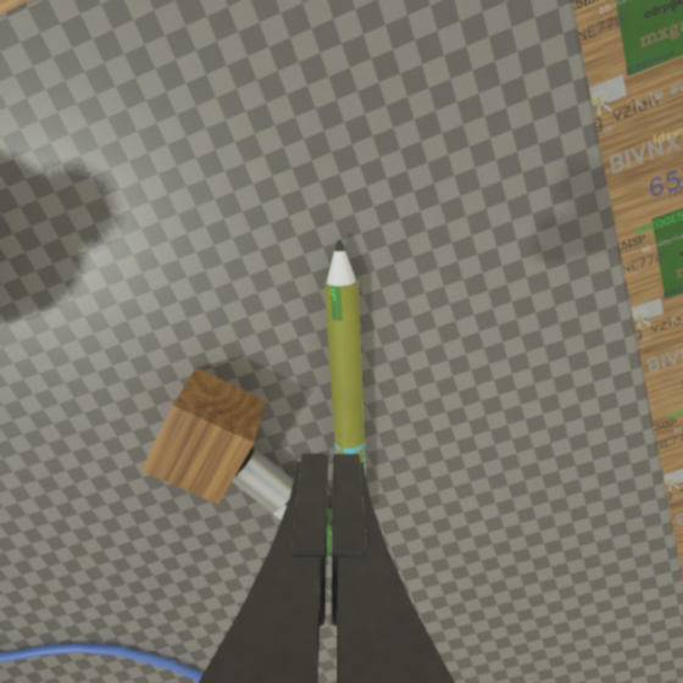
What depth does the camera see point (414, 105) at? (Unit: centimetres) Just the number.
20.8
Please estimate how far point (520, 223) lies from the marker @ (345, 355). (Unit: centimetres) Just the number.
8.9
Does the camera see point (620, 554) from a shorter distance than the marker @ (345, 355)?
No.
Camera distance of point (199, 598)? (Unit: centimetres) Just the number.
30.5
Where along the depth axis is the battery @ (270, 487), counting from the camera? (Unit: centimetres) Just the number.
25.5
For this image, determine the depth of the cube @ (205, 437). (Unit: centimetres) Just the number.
22.4
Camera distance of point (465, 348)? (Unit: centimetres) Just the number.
24.6
